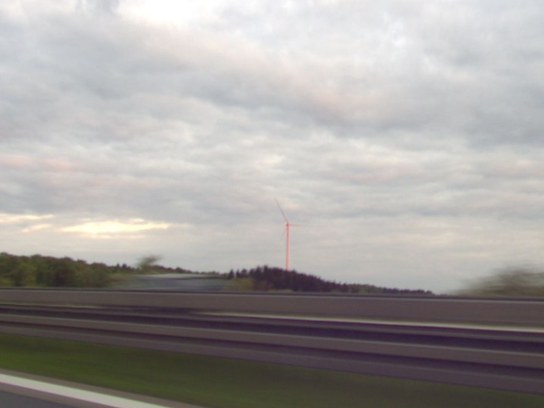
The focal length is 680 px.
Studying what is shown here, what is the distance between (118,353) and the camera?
10200mm

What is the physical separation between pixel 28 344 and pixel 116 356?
3.67m

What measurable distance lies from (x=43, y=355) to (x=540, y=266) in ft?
64.5

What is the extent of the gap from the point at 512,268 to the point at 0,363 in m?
19.7

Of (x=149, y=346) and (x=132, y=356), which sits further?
(x=132, y=356)

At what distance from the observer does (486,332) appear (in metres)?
8.00

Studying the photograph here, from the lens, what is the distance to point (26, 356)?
38.7ft

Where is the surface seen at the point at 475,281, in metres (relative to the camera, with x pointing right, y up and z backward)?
(7.61, -2.82, -24.43)

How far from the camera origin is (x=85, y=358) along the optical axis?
409 inches

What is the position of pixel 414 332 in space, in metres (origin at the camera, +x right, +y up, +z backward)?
(1.81, -1.58, -8.33)

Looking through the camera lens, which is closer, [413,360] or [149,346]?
[149,346]

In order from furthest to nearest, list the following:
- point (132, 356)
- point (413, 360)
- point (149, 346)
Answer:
point (413, 360), point (132, 356), point (149, 346)

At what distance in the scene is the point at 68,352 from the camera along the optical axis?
37.6 feet

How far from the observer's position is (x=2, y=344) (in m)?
13.3

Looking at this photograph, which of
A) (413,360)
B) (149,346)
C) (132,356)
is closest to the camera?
(149,346)

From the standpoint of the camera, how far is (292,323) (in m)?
10.4

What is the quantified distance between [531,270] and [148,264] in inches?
920

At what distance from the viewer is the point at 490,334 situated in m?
7.96

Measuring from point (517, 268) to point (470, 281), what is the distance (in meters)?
2.47

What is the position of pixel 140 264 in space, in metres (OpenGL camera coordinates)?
(-7.77, -3.64, -41.70)

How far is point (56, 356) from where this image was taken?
11.3 meters

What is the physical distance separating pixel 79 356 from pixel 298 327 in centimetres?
377
